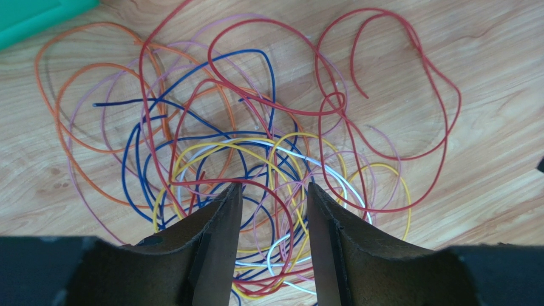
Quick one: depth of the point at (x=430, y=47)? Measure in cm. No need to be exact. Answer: 21cm
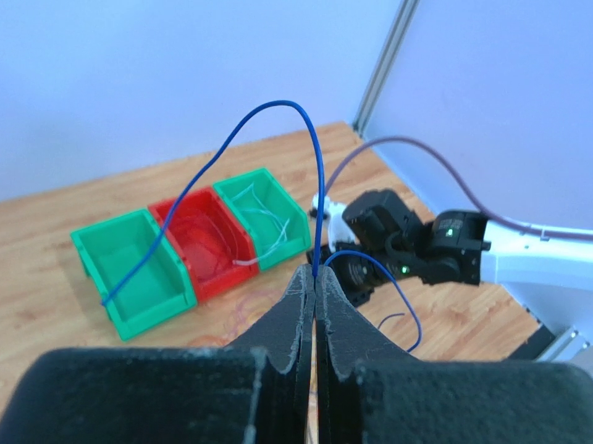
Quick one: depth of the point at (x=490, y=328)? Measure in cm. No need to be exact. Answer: 77cm
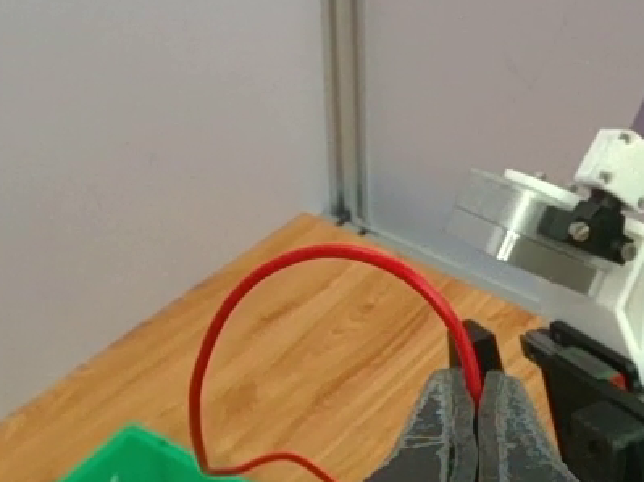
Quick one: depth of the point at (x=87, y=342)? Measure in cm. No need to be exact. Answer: 95cm
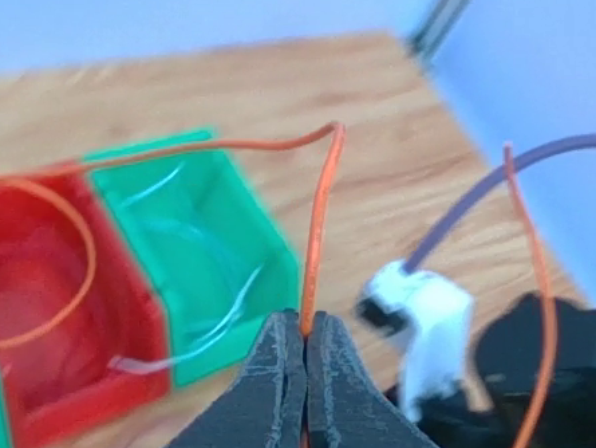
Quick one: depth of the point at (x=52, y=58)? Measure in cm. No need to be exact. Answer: 80cm
